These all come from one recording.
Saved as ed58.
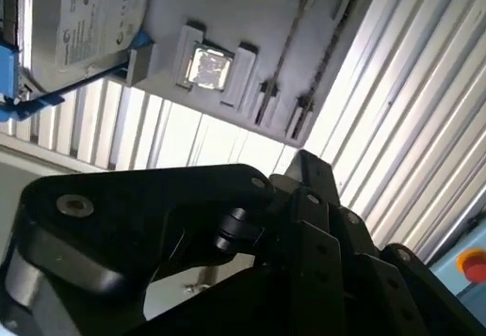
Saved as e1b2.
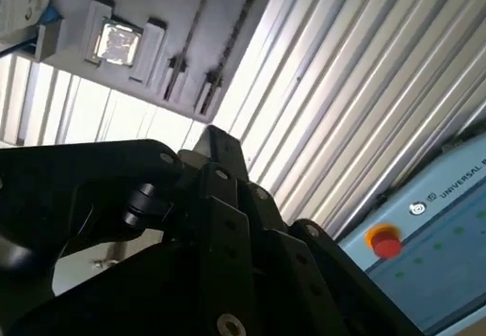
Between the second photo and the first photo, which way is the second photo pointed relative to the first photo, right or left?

right

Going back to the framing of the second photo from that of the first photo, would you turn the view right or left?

right

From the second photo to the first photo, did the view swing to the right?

no

